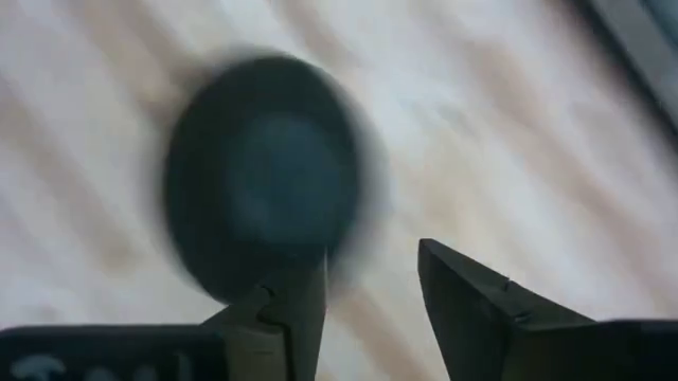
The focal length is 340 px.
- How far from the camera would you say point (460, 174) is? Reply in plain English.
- 33.3 cm, roughly.
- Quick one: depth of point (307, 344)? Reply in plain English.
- 7.5 cm from the camera.
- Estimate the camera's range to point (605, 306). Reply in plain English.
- Around 33.0 cm.
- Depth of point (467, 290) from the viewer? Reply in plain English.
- The depth is 7.3 cm.
